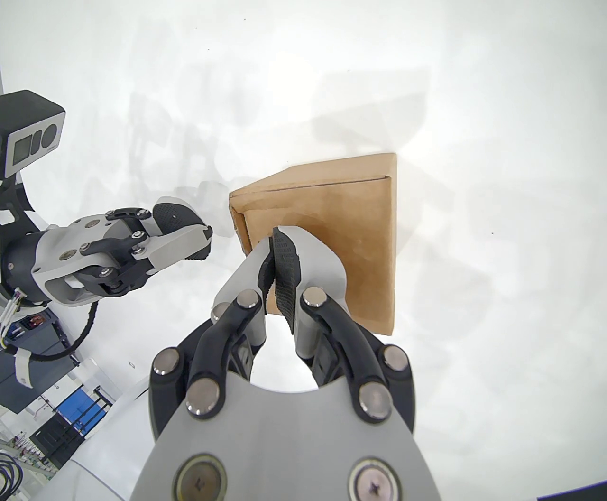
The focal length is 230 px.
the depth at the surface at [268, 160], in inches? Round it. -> 7 in
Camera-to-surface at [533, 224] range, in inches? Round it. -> 5 in
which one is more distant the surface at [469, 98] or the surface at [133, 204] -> the surface at [133, 204]
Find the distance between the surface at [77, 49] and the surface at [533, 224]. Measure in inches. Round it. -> 17 in
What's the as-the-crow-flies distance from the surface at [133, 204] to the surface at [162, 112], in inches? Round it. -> 5 in
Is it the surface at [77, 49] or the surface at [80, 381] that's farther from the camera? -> the surface at [80, 381]
